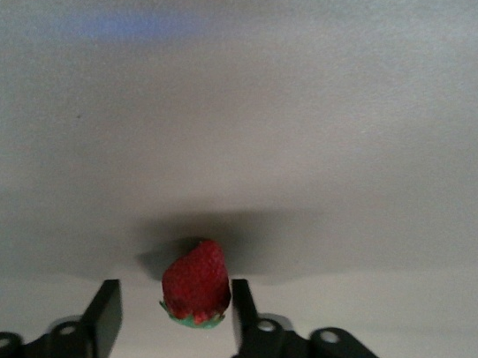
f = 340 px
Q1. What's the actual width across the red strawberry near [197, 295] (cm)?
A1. roughly 2.9 cm

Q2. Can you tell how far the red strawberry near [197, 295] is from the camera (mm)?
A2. roughly 141 mm

